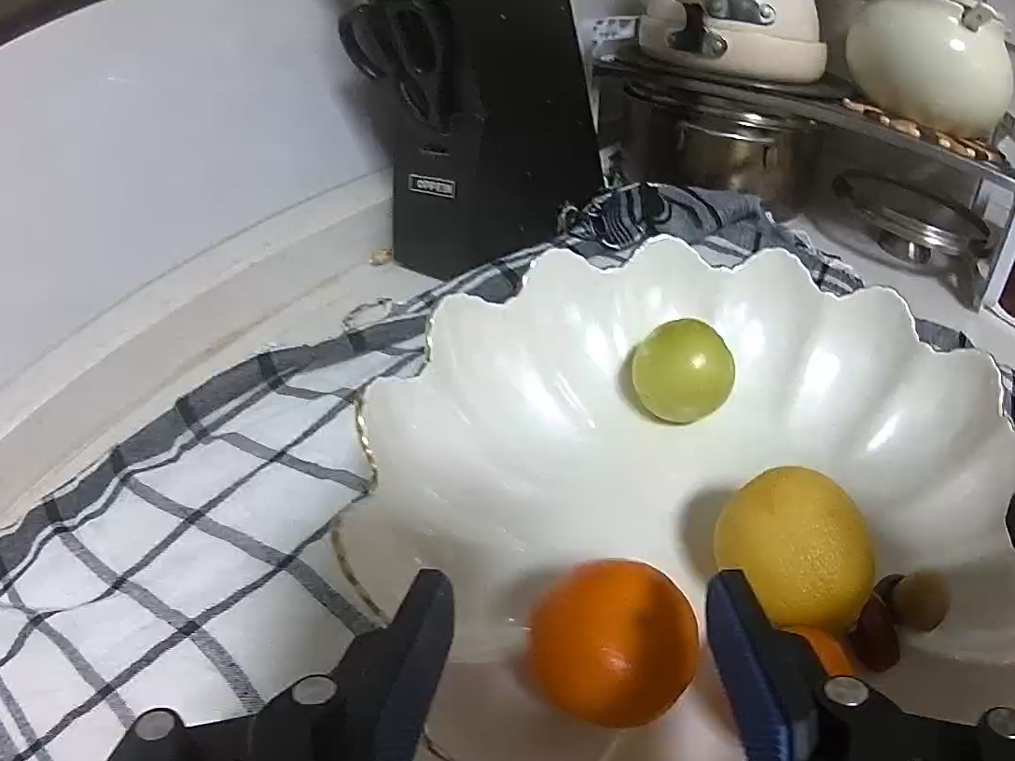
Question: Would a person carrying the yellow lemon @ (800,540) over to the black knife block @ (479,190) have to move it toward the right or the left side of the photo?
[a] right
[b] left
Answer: [b]

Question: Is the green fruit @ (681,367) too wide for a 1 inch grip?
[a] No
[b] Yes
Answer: [b]

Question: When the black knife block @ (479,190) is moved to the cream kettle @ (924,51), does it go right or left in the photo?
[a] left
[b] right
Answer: [b]

